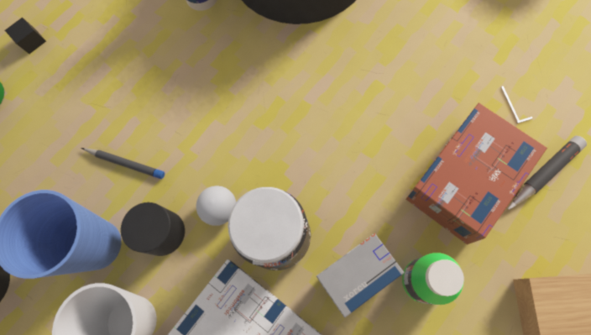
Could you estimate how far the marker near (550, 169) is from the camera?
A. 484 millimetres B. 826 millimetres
A
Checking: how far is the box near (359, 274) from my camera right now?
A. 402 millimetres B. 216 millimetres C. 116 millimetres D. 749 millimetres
A
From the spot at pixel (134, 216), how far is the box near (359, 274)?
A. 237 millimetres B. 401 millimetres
A
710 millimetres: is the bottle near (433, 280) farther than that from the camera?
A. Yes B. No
B
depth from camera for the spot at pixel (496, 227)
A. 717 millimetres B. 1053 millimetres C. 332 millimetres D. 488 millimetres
D
